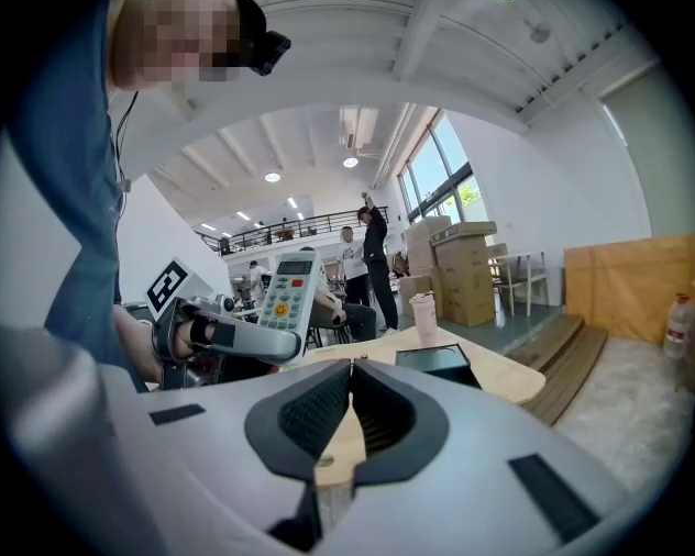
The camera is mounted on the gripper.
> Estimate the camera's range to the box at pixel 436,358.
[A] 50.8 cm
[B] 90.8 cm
[A] 50.8 cm
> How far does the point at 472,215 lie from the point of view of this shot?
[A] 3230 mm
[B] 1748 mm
[A] 3230 mm
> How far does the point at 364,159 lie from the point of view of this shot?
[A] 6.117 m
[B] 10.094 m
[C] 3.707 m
[A] 6.117 m
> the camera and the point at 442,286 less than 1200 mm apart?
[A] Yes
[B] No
[B] No
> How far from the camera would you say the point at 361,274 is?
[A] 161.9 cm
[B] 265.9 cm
[B] 265.9 cm
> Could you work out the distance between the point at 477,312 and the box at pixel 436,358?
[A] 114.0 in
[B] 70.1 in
[B] 70.1 in
